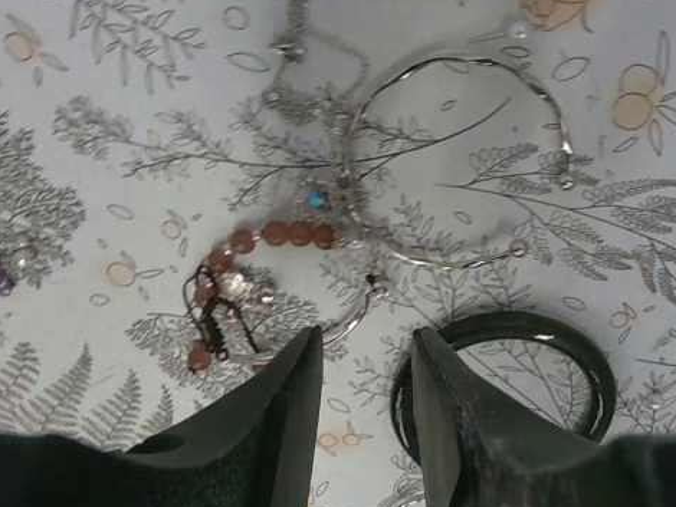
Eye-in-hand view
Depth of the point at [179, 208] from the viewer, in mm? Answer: 178 mm.
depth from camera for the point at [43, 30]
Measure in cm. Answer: 15.9 cm.
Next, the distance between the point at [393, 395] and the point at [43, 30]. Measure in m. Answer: 0.155 m.
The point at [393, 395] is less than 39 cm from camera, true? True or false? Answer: True.
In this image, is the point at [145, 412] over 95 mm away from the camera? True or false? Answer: True.
